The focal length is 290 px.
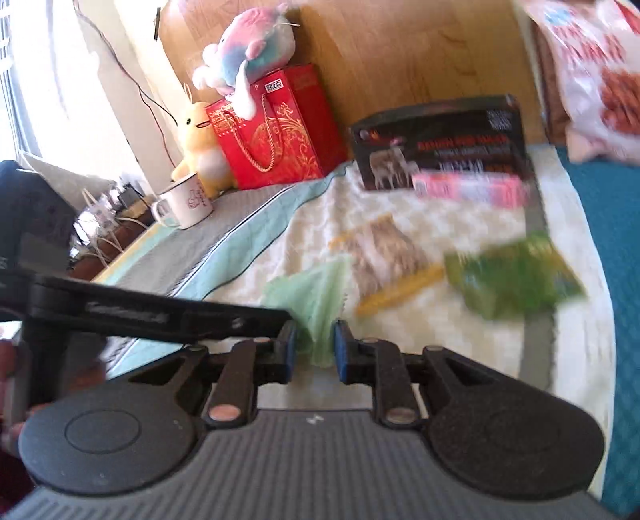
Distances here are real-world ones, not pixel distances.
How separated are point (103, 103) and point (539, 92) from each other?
3.370 feet

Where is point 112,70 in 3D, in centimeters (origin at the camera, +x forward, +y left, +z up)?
(59.8, 58.5, 54.2)

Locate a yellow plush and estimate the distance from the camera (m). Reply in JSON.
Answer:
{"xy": [200, 136], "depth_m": 0.542}

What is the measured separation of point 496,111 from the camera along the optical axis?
8.89 inches

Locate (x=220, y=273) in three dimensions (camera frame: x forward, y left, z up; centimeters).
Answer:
(30.1, 9.5, -1.8)

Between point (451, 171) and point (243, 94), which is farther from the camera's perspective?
point (243, 94)

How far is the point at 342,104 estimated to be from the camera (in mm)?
492

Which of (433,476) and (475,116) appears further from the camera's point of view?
(475,116)

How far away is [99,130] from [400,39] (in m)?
0.901

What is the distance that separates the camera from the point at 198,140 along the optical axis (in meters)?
0.549

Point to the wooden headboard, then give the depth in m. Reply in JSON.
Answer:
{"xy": [400, 52], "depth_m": 0.375}

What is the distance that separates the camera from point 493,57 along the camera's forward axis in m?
0.303

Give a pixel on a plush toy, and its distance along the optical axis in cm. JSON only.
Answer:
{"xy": [248, 52], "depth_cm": 36.2}

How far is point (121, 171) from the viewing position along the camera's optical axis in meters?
0.795

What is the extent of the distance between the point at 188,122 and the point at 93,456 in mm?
634

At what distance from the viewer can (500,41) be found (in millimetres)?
277

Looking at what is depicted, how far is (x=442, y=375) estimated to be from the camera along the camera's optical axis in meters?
0.070

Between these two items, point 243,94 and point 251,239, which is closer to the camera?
point 251,239

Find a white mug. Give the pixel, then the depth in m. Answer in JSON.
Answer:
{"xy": [186, 200], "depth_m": 0.511}

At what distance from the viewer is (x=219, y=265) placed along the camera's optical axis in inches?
12.39

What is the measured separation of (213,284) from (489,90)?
0.470 meters

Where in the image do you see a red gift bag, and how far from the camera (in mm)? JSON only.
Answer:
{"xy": [276, 128], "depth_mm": 470}
